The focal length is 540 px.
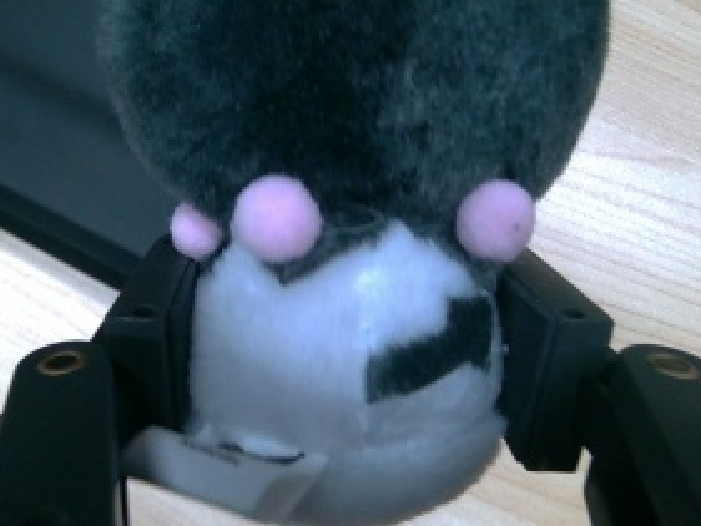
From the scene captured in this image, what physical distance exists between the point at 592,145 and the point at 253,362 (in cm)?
18.7

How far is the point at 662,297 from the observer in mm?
214

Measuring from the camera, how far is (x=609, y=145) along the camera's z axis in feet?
0.707

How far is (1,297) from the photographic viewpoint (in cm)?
20.9

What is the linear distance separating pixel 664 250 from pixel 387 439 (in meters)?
0.185

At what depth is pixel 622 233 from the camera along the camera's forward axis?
21.5cm

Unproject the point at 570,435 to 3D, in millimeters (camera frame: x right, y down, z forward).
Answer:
(30, 24, 80)

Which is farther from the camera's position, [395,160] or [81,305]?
[81,305]

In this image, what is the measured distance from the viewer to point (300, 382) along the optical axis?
0.068 meters

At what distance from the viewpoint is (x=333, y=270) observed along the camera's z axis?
65 mm

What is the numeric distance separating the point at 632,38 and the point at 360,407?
21.1 cm

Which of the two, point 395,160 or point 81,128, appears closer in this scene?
point 395,160

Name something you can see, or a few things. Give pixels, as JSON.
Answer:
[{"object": "white fabric label", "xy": [228, 467]}]

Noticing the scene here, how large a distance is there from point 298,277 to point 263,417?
0.020 meters

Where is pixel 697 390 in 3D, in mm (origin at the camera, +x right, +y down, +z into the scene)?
(40, 15, 69)

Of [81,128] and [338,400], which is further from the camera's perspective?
[81,128]

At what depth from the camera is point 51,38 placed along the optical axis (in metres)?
0.211

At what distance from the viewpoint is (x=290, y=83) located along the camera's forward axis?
2.25 inches
